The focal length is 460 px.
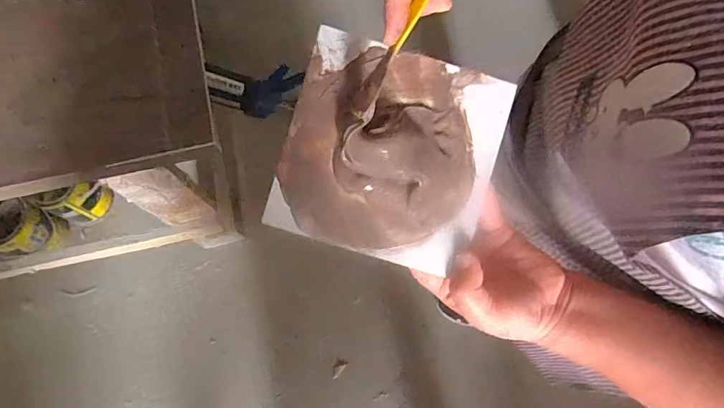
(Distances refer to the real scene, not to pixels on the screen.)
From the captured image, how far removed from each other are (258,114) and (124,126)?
27.99 inches

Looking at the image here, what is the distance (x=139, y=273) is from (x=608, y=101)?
126.2cm

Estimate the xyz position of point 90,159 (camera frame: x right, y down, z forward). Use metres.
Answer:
(-0.295, -0.048, 0.511)

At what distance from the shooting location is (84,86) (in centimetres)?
53.7

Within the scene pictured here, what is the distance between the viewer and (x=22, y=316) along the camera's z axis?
122.7 centimetres

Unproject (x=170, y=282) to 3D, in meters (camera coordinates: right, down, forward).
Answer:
(-0.511, 0.210, 1.248)

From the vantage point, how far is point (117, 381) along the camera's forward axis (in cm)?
118.2

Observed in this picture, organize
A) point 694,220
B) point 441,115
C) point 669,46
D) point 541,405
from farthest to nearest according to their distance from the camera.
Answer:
point 541,405 → point 441,115 → point 669,46 → point 694,220

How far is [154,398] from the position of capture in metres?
1.151

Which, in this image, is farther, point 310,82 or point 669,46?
point 310,82

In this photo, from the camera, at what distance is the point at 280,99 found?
123.0cm

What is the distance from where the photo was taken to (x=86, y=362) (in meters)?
1.208

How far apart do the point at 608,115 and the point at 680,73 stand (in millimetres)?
44

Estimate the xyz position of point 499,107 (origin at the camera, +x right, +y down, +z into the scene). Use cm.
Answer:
(10.1, -7.1, 34.0)

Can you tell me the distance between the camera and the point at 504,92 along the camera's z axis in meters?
0.339

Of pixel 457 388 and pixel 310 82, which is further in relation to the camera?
pixel 457 388

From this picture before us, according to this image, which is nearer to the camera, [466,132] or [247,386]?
[466,132]

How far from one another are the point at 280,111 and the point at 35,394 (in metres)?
0.961

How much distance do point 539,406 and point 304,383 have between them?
596mm

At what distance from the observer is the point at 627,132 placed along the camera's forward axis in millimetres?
240

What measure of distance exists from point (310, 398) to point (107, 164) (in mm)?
865

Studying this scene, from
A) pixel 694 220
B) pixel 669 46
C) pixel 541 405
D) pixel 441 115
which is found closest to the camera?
pixel 694 220

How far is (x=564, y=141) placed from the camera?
304mm
